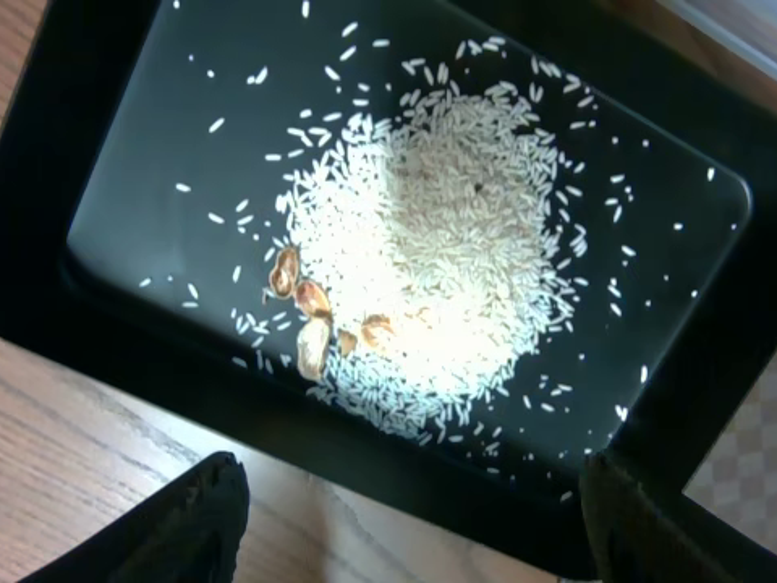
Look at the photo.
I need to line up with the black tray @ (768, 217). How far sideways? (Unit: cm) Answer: Right: 14.7 cm.
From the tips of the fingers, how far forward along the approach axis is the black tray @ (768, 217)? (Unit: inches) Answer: Approx. 5.3 in.
